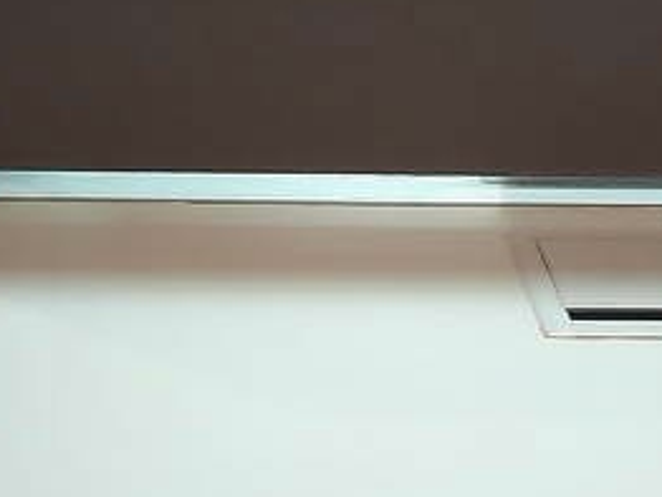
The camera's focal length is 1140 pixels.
Q: Which is at less depth: the point at column 360, row 51 or the point at column 281, row 339?
A: The point at column 281, row 339
Q: Tell me the distance between the camera and the point at column 185, row 92. Roughly is fine.
A: 0.61 metres
Q: Give the depth of the point at column 643, row 74 relative to the camera. Roughly is fine.
A: 0.61 metres
Q: the depth at the point at column 18, row 81? Roughly is fine.
A: 0.61 metres
Q: How far apart, point to point, are the point at column 185, row 92 and the point at column 643, row 74? Roughly is fine.
A: 0.24 metres
Q: Could you estimate how far the point at column 125, row 208 is from the camera? Roughly is fine.
A: 0.64 metres
Q: Does the point at column 34, row 39 fall at a range of less than 1.5 metres from the camera?
A: Yes
